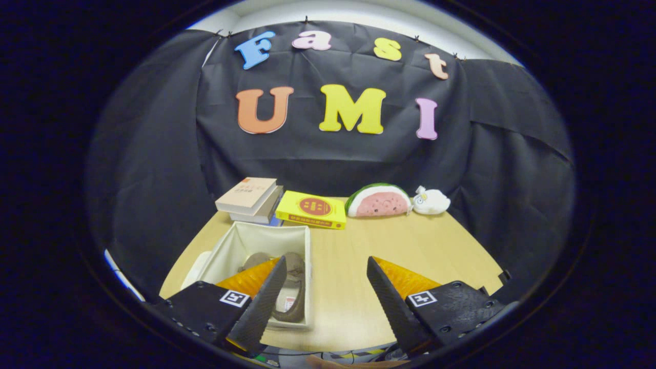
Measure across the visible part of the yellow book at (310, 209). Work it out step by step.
Physical size ≈ 26.6 cm
Edges: (279, 204), (345, 216)
Size in the image = sqrt((345 - 279)^2 + (216 - 204)^2) = 67 px
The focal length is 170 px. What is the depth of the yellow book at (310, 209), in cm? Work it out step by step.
Distance = focal length * physical size / size in the image = 170 * 26.6 / 67 = 67.5 cm
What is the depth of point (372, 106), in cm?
80.0
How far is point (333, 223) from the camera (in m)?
0.60
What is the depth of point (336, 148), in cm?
88.9
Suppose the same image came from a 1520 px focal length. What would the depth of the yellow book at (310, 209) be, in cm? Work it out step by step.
Distance = focal length * physical size / size in the image = 1520 * 26.6 / 67 = 603.5 cm
